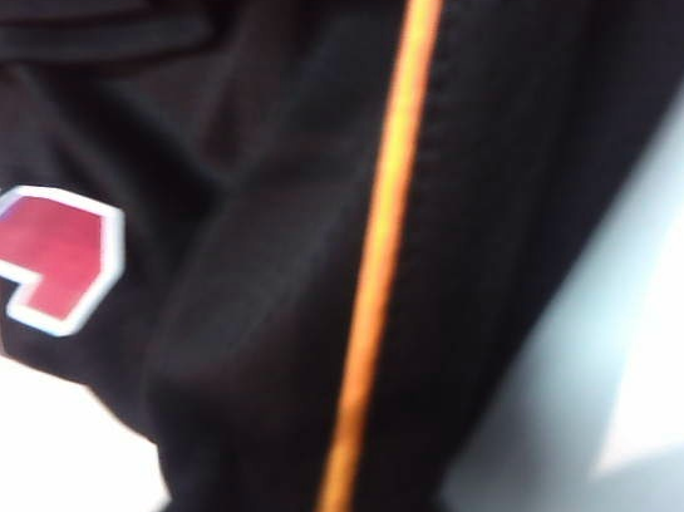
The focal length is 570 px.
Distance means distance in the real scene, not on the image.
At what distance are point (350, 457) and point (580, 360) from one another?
0.04 meters

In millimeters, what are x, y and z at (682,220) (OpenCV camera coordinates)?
(45, -5, 74)

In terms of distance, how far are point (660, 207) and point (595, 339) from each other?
21mm

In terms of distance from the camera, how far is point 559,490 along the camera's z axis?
8.9cm

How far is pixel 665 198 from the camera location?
0.08 metres

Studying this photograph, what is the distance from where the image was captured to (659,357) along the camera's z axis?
78mm

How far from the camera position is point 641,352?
8.0 cm

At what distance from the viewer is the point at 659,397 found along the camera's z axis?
0.260 feet

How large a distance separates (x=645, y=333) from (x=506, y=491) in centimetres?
3.7

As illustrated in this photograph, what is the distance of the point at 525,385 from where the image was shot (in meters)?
0.09

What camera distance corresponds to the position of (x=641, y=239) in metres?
0.08

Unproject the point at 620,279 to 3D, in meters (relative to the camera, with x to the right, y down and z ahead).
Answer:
(0.040, 0.003, 0.080)

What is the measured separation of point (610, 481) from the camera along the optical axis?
0.277 ft

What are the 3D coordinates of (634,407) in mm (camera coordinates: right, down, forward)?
(42, 22, 81)

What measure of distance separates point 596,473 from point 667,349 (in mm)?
22

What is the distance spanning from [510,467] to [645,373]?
29 mm

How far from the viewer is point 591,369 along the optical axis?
8.5 centimetres
